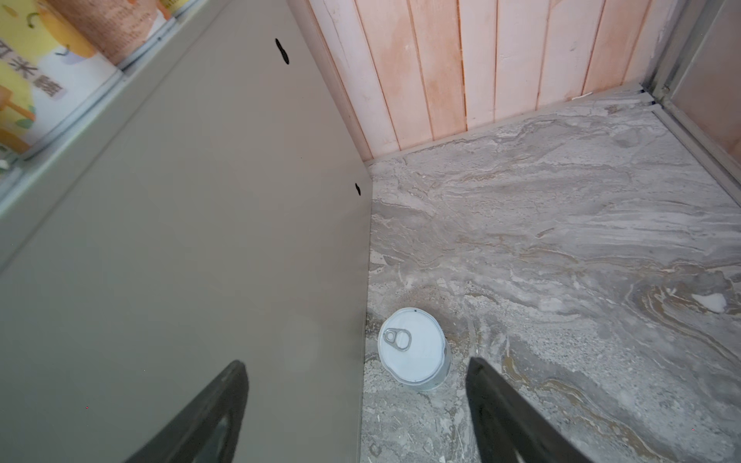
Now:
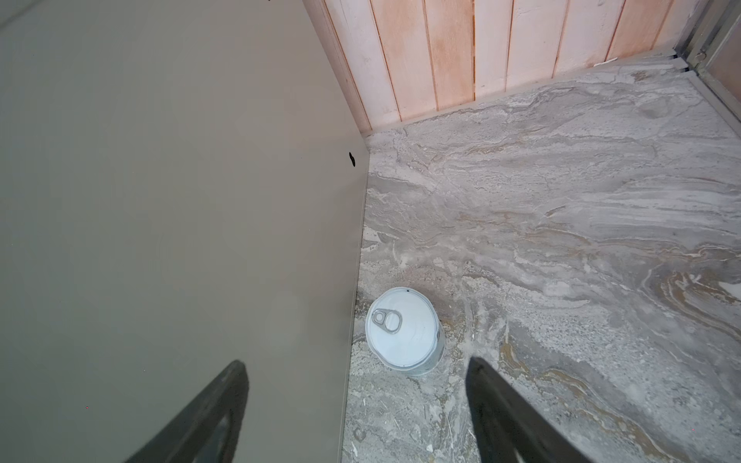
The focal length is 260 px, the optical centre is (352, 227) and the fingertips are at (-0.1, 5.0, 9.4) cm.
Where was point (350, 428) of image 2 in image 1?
[366, 444]
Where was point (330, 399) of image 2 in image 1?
[345, 416]
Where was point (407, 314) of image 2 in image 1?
[415, 332]
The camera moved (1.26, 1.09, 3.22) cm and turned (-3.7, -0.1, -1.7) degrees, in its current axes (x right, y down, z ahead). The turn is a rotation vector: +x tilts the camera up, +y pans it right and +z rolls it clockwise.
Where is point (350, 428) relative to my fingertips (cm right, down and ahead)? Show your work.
Same point in image 1: (366, 444)
Lens distortion: small
Without the rotation = (366, 444) rotated by (3.7, 0.1, 1.7) degrees = (360, 417)
Parallax in y = 417 - 428 = -11 px
Pixels from centre = 417 - 227 = 190 px
Depth = (focal length * move down - pixels from centre * move ahead) / parallax = (260 * 1.09 - 190 * 3.22) / (-11) = (283.4 - 611.8) / (-11) = -328.4 / (-11) = 29.9 cm
Right of the camera: about -0.2 cm
Down from the camera: about 21.8 cm
Offset = (right, down, depth) - fingertips = (-0.2, 21.8, 29.9) - (-0.1, 5.0, 9.4) = (-0.1, 16.8, 20.5) cm
Is that point where the fingertips would close? no
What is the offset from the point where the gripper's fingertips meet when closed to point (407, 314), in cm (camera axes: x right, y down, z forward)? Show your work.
Same point in image 1: (415, 332)
Lens distortion: small
Without the rotation = (415, 332) rotated by (3.7, 0.1, 1.7) degrees = (411, 315)
Parallax in x = 411 - 407 = 4 px, too small to triangulate
Estimated depth: about 26.6 cm
Right of the camera: about 5.7 cm
Down from the camera: about 8.5 cm
Offset = (right, down, depth) - fingertips = (5.7, 8.5, 26.6) - (-0.1, 5.0, 9.4) = (5.8, 3.5, 17.2) cm
Is that point where the fingertips would close? no
